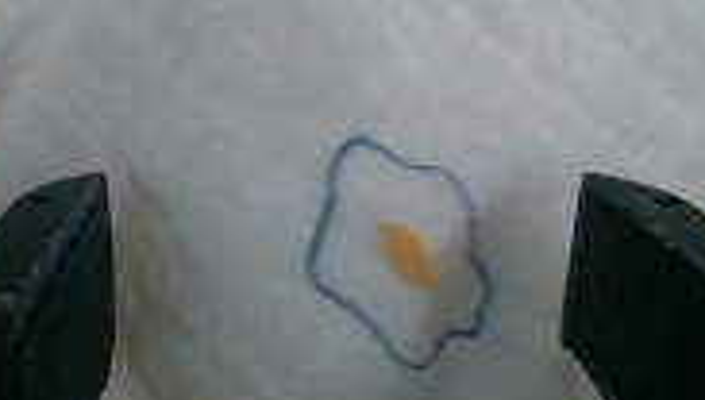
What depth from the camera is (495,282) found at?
0.379 feet

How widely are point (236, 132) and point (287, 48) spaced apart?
0.014 metres

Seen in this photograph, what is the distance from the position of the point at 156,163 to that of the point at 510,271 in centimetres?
5.0

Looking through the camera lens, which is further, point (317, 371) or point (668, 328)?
point (317, 371)

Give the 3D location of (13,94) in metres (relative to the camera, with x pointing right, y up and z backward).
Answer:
(-0.046, 0.014, -0.110)

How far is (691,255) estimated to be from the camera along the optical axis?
0.255ft

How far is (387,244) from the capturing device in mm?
114

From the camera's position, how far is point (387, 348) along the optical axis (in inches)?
4.33

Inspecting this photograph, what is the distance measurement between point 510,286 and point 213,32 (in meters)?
0.054

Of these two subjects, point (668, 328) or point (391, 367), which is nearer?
point (668, 328)

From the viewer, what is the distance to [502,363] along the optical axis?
109 millimetres

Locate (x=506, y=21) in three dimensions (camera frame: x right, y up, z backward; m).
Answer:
(0.021, 0.025, -0.120)

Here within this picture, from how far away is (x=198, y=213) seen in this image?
111 millimetres

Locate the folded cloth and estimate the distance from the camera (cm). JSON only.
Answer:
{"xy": [360, 105], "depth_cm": 11.8}

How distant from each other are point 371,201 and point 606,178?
3.3 cm

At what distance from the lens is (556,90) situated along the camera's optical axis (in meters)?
0.120

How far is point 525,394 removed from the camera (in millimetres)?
106
